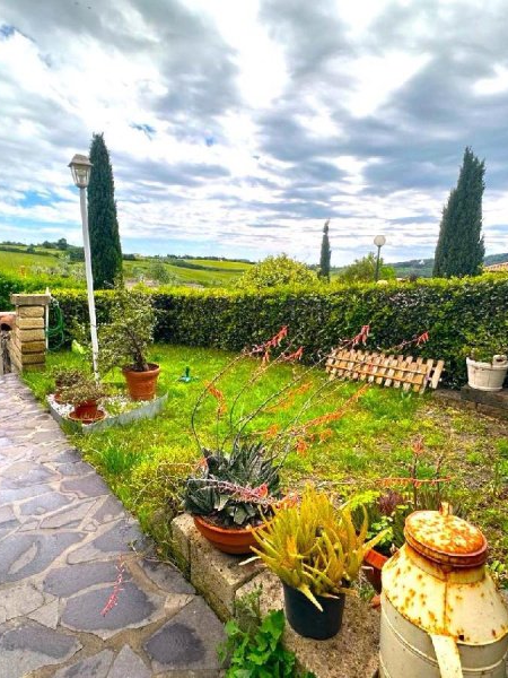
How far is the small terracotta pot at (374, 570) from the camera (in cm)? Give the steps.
Endpoints: (384, 554), (376, 592)
Actual size ≈ 17.3 cm
Size in the image = √((384 - 376)² + (592 - 554)²) = 39 px
Focal length ≈ 360 px
Depth = focal length · actual size / size in the image = 360 · 17.3 / 39 = 159.7 cm
